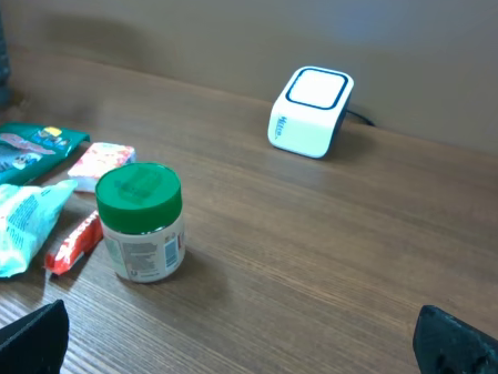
Going to the mint wrapper at (12,154) after the green cap at (138,190), would the gripper head left or right?
[A] right [B] left
[B]
Was the camera aimed too far right to have the mint wrapper at (12,154) centred?
[A] yes [B] no
[A]
To extend this photo's scene beyond the gripper, continuing away from the green cap at (138,190), should I add canvas on the right or left edge?
[A] right [B] left
[A]
